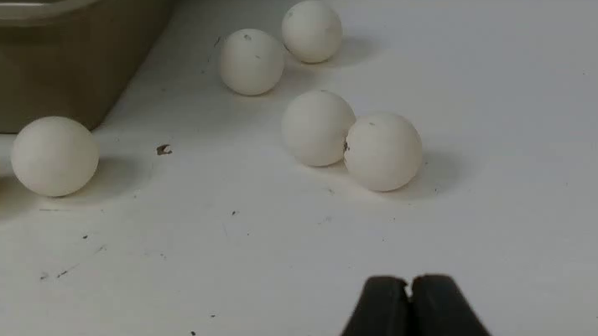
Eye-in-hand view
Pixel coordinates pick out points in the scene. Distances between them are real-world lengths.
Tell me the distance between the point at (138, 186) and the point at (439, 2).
0.275 m.
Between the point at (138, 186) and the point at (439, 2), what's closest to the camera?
The point at (138, 186).
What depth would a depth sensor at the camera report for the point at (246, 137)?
0.434 m.
